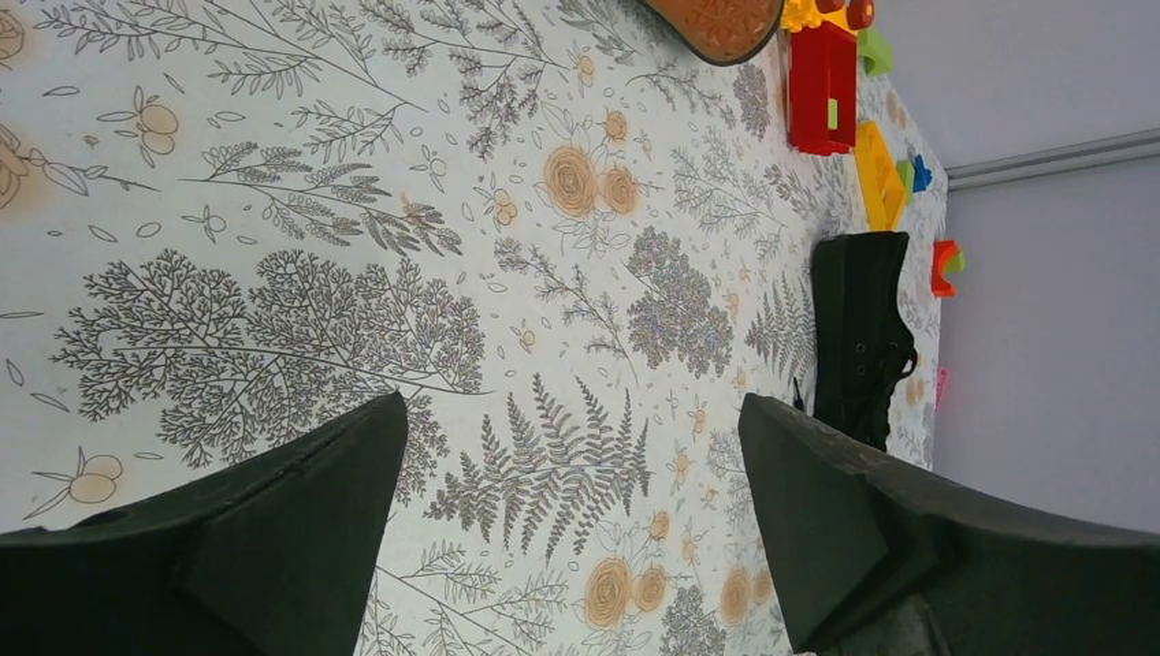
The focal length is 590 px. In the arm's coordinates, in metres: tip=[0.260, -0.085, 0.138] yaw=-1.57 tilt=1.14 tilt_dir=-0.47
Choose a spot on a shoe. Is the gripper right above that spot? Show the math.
Shoe: at (867, 356)
Where the gripper would land: (355, 394)
Offset right in the image ≈ 0.441 m
Offset up in the image ≈ 0.029 m
Image right, in the arm's axes = (cos(yaw), sin(yaw)) = (cos(-1.57), sin(-1.57)) = (0.001, -1.000)
Image up, in the arm's axes = (-sin(yaw), cos(yaw)) = (1.000, 0.001)
Move = offset right × image right + offset up × image up = 0.441 × (0.001, -1.000) + 0.029 × (1.000, 0.001) = (0.029, -0.441) m
Target = tip + move = (0.260, -0.085) + (0.029, -0.441) = (0.289, -0.526) m
Length of the move = √(0.029² + (-0.441)²) = 0.442 m
Lined up (within 0.02 m)? 0.442 ≥ 0.02, so no
